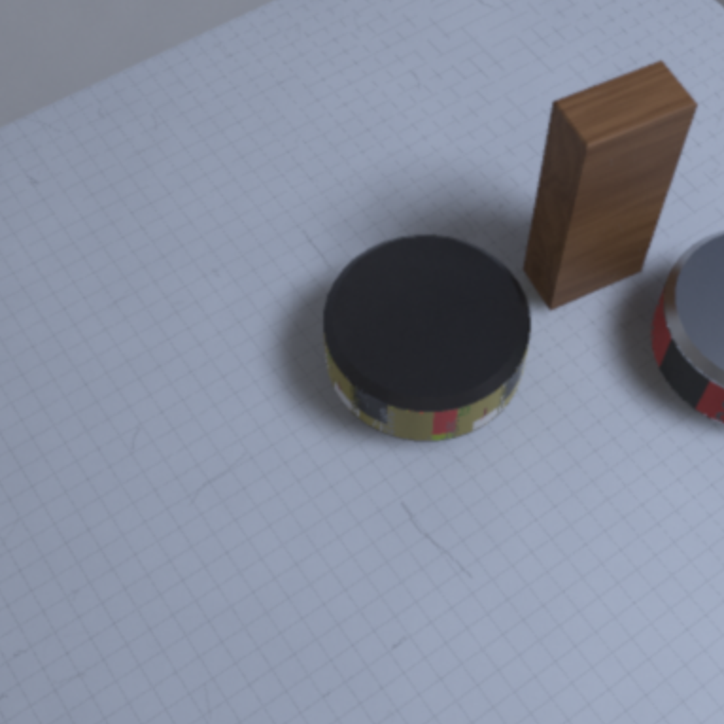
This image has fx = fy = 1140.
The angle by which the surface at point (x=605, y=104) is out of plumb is 90°.
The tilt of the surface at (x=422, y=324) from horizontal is 0°.
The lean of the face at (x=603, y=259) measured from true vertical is 0°.
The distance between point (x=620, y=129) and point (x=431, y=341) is 0.11 m.
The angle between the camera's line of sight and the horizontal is 60°.
